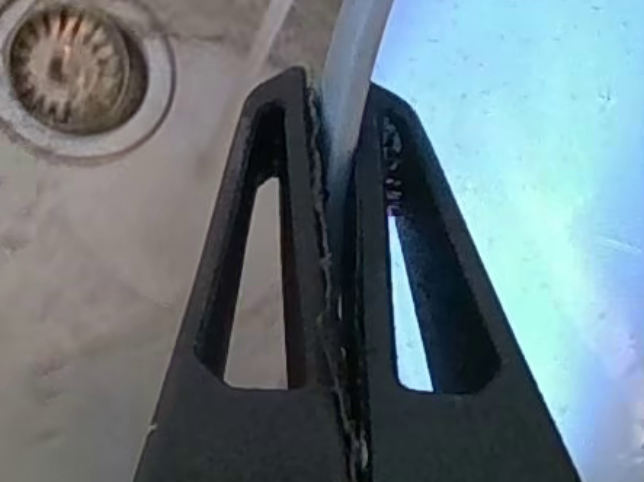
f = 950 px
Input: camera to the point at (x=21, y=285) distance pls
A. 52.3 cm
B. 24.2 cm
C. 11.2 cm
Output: A.
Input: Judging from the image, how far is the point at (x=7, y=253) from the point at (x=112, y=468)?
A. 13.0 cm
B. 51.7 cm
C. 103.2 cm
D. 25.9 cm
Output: A.
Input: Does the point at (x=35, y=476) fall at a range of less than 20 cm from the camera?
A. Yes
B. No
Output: B.
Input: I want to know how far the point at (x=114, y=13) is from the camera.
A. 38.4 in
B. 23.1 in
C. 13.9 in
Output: B.
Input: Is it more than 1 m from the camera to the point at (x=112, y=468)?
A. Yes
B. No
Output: B.
